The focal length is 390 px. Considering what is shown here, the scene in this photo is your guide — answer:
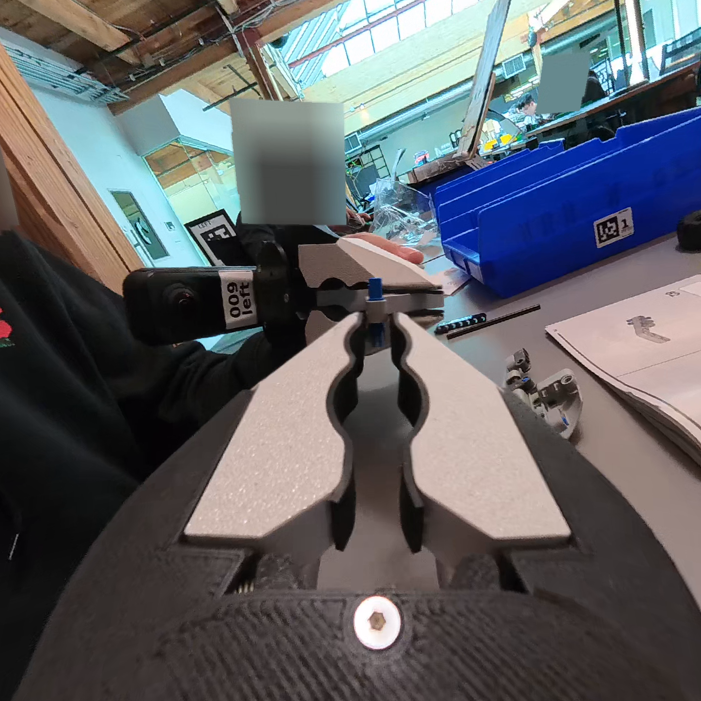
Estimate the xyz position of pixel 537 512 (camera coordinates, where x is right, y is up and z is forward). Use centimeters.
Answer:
(3.2, -2.8, 6.5)

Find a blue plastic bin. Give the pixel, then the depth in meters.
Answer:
(592,208), 0.384 meters

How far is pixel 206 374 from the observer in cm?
41.3

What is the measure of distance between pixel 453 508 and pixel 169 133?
19.873ft

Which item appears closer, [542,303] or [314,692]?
[314,692]

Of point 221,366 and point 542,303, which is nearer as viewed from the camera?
point 542,303

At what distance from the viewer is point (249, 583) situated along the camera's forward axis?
0.06m

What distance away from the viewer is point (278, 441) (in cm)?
8.2

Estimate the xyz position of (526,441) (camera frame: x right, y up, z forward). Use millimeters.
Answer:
(37, -19, 78)

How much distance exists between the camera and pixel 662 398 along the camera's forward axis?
0.607ft

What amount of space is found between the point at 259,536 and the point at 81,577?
26 mm

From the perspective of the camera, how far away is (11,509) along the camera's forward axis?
23.7 cm

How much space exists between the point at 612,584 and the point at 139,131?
6212mm

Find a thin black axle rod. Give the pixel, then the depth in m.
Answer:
[491, 319], 0.394 m

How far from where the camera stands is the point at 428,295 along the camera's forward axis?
0.17 m

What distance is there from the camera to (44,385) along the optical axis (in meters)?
0.30

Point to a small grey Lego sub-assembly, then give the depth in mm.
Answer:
(544,391), 227 mm

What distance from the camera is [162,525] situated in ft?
0.22

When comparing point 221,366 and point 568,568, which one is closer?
point 568,568

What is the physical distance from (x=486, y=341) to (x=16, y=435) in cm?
35.5

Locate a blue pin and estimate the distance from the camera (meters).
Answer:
(374, 288), 0.143 meters
